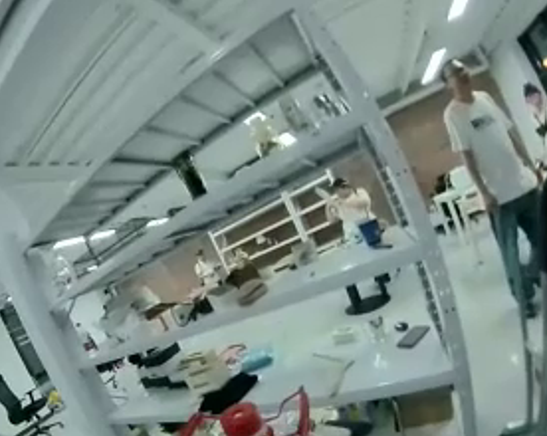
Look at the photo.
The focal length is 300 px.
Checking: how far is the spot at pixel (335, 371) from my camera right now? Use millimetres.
I'd estimate 1132 mm.
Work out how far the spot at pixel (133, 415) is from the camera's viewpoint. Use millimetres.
Looks like 1317 mm.
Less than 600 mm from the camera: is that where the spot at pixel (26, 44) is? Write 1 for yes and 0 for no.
0
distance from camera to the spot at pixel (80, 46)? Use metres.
Estimated at 1.687 m.
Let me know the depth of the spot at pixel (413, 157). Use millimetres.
I'd say 5456 mm.
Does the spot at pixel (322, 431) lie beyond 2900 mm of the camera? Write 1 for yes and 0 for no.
0
